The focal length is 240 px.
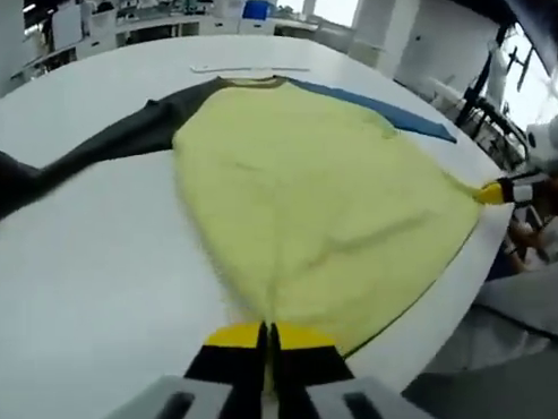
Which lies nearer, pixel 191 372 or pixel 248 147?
pixel 191 372

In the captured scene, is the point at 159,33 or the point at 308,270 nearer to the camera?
the point at 308,270

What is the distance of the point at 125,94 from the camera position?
0.328 m

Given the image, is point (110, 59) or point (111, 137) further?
point (110, 59)

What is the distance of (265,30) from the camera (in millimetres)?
2010

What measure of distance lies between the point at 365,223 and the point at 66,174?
1.033 ft

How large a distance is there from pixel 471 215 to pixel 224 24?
2502mm

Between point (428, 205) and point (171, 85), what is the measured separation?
1.458ft

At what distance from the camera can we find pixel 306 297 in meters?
0.142

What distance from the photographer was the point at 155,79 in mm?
382

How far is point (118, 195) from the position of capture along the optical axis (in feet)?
0.606

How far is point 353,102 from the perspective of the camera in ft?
1.406

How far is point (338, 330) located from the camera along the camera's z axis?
0.133m

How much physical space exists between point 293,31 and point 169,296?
11.564 ft

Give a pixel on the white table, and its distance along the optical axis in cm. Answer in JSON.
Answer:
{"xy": [74, 307], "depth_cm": 11.3}

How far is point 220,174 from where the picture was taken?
214mm

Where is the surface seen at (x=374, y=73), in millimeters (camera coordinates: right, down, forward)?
(373, -531, 769)

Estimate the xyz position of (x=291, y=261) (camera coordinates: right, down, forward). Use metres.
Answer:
(0.009, 0.034, 0.158)
